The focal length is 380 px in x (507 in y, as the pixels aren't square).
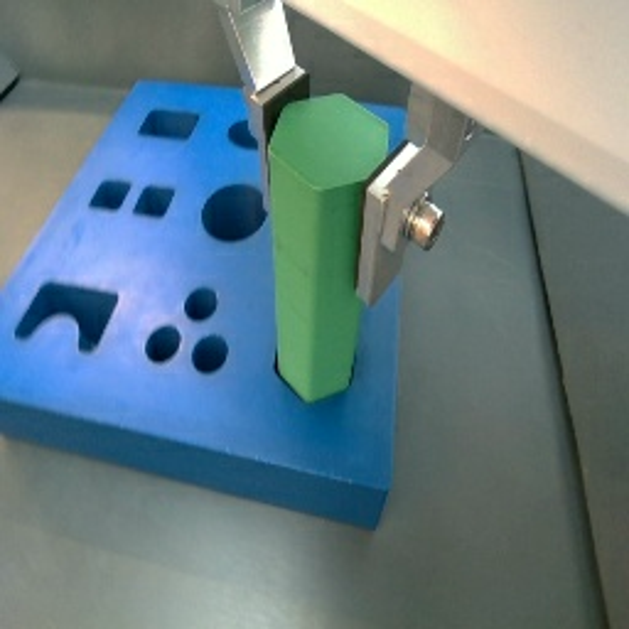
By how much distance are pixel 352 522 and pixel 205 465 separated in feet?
0.27

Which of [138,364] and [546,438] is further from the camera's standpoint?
[546,438]

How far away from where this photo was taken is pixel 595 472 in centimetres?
21.0

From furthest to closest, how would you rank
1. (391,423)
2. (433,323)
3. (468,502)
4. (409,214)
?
(433,323), (468,502), (391,423), (409,214)

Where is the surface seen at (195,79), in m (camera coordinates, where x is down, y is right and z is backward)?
(-0.188, -0.120, -0.407)

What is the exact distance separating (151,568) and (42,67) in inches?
17.35

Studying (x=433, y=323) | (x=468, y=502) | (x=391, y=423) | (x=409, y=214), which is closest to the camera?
(x=409, y=214)

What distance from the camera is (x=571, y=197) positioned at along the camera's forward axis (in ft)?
0.90

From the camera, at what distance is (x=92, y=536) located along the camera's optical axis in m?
0.21

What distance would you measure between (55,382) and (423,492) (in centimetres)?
20.4

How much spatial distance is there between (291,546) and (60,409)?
130 millimetres

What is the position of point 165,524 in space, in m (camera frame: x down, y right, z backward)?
(0.088, -0.078, -0.211)

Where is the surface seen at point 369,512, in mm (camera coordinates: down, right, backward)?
(75, 31, -191)

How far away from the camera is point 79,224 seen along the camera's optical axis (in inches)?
9.87

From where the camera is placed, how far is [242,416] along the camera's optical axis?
187 mm

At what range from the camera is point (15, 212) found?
0.33 meters

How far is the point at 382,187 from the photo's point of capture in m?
0.11

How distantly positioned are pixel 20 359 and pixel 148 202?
0.11 meters

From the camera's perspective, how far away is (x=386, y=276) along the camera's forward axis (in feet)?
0.44

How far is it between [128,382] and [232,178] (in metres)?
0.13

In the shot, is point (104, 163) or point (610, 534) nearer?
point (610, 534)

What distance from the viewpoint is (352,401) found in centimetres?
19.1

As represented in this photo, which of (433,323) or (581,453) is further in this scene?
(433,323)
